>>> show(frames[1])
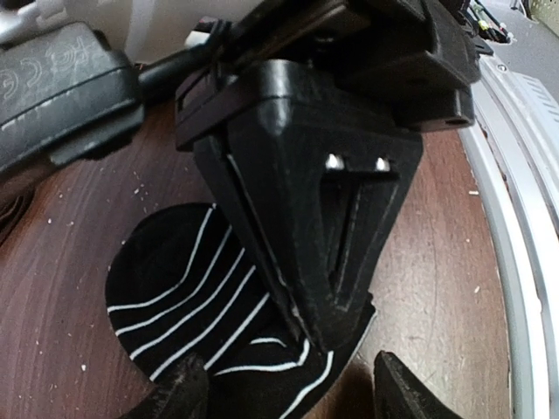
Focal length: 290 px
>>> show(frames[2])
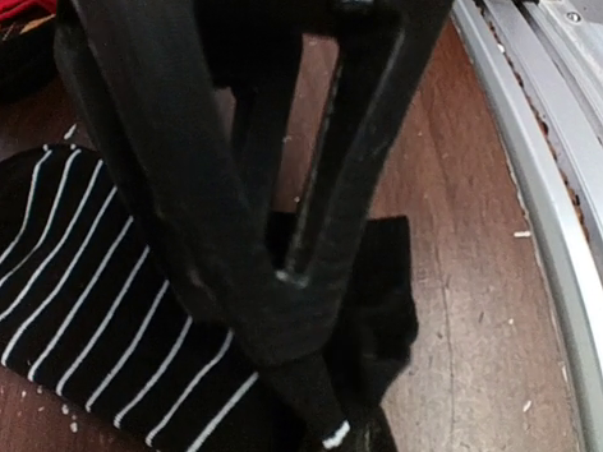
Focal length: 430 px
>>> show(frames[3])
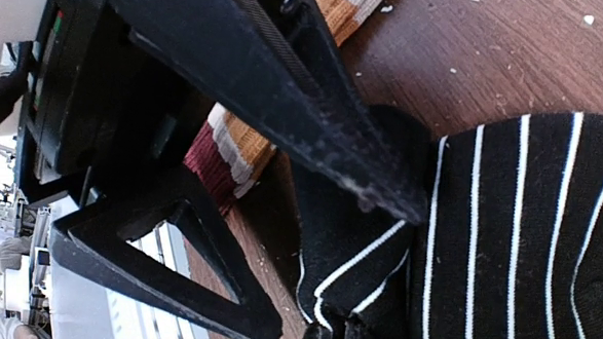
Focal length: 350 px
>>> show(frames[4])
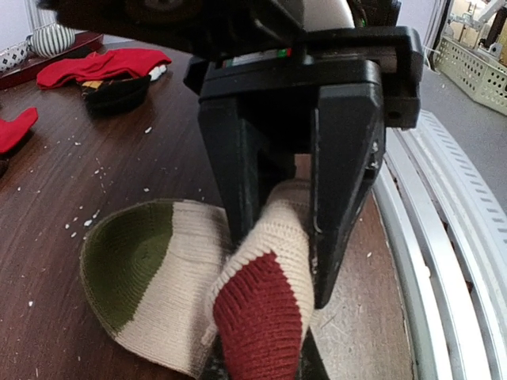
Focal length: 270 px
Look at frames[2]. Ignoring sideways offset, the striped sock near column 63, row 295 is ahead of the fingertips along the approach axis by 2.4 cm.
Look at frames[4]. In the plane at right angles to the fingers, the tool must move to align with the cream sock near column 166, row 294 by 4.3 cm left and 0.3 cm up.
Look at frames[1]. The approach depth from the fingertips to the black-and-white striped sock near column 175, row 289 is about 3.4 cm.
